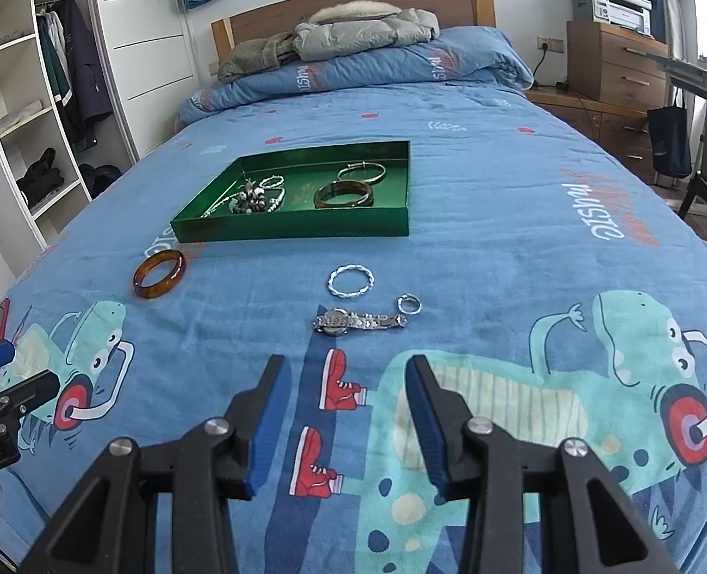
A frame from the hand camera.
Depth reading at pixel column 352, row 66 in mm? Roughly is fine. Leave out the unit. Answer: 1125
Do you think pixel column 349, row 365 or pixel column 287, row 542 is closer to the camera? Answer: pixel column 287, row 542
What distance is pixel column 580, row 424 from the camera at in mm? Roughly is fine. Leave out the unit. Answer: 170
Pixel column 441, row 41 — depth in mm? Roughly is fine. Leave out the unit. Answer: 1077
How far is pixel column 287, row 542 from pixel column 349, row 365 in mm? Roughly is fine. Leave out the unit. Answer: 132
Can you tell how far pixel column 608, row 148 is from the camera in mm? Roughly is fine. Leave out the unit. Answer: 1224
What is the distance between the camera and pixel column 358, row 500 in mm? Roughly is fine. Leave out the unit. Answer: 167
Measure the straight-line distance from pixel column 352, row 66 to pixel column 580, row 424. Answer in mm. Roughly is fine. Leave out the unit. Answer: 1371
